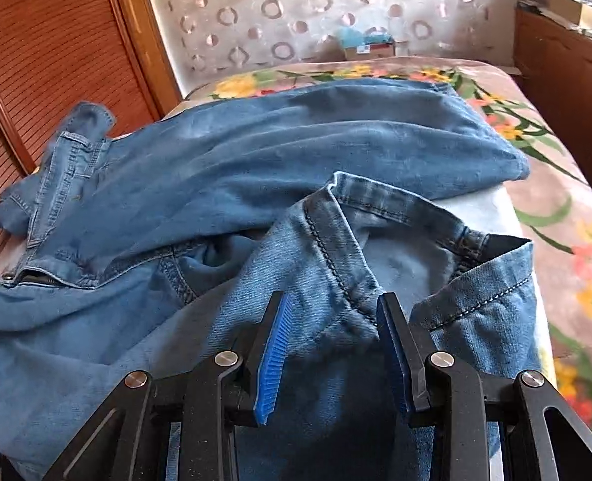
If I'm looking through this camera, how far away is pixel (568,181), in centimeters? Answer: 48.6 cm.
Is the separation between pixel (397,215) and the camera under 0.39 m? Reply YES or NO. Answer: YES.
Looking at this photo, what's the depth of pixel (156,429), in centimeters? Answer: 6.5 cm.
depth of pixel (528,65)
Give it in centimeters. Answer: 127.6 cm.
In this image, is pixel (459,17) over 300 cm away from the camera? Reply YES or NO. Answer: NO.
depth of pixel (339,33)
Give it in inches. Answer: 66.6 in.
